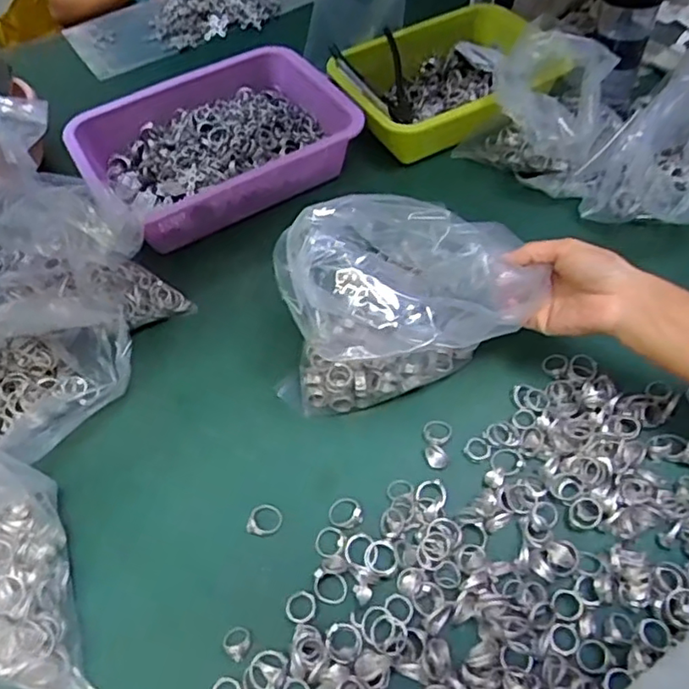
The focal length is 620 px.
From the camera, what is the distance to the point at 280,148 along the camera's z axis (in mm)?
719

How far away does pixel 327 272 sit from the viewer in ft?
1.34

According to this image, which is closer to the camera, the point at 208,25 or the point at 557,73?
the point at 557,73

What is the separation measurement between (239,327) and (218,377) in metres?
0.06

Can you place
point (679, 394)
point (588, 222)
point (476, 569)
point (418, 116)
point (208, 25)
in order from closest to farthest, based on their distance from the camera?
point (476, 569) < point (679, 394) < point (588, 222) < point (418, 116) < point (208, 25)

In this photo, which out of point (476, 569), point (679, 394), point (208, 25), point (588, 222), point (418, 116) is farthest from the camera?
point (208, 25)

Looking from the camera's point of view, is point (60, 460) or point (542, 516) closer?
point (542, 516)

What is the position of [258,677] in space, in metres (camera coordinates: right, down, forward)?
(-0.060, 0.231, 0.427)

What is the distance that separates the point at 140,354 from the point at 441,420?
11.59 inches

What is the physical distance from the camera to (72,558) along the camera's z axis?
0.49m

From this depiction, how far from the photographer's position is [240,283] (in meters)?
0.67

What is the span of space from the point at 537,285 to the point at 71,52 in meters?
0.89

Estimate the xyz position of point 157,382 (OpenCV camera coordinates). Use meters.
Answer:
(-0.177, 0.036, 0.583)

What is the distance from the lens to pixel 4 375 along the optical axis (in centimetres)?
56.7

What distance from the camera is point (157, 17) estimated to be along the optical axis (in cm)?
100.7

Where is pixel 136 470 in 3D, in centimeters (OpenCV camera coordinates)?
(-18.0, 10.9, 53.4)

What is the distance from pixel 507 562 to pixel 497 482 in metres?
0.06

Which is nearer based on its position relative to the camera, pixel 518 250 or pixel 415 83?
pixel 518 250

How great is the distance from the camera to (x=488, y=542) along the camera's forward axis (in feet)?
1.57

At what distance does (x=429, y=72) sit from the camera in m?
0.83

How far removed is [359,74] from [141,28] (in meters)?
0.47

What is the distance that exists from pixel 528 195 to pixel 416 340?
1.252ft

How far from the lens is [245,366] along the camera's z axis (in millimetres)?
608
